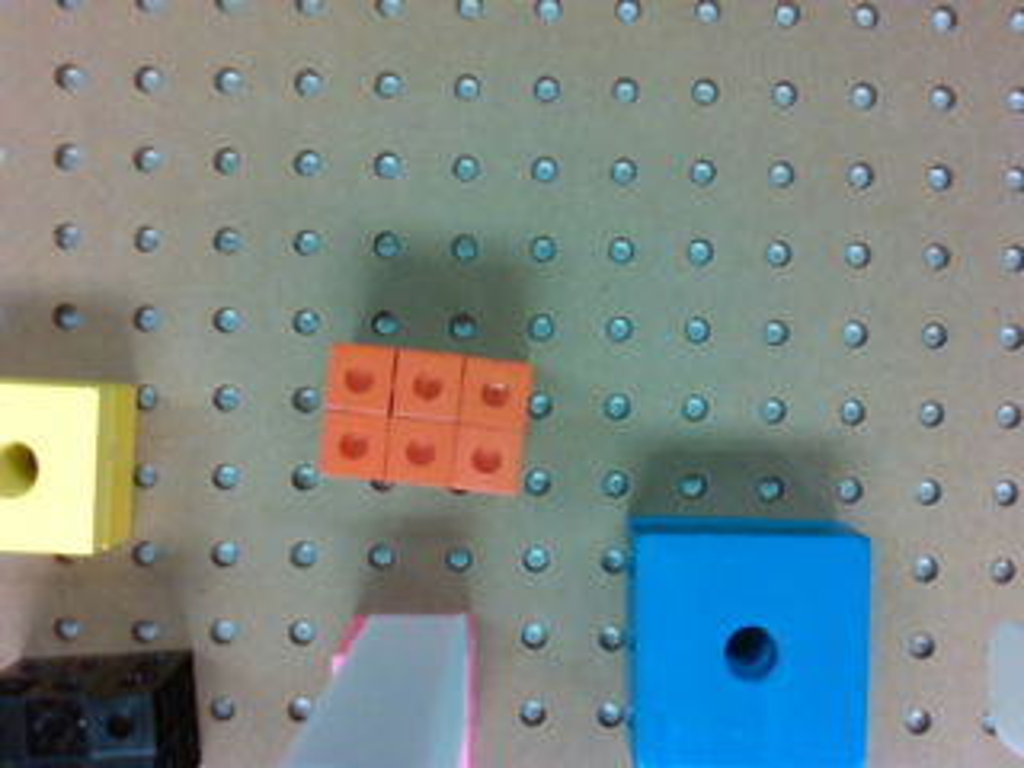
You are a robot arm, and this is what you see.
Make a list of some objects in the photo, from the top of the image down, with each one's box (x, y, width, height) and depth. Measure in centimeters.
- orange block: [323, 342, 74, 74]; 28.2 cm
- orange block: [394, 349, 70, 73]; 28.3 cm
- orange block: [461, 358, 70, 74]; 28.4 cm
- yellow cube: [0, 378, 138, 176]; 28.8 cm
- orange block: [320, 410, 70, 70]; 28.3 cm
- orange block: [384, 416, 70, 70]; 28.2 cm
- orange block: [451, 426, 74, 70]; 28.3 cm
- blue cube: [627, 515, 243, 253]; 31.2 cm
- black block: [0, 653, 202, 115]; 28.5 cm

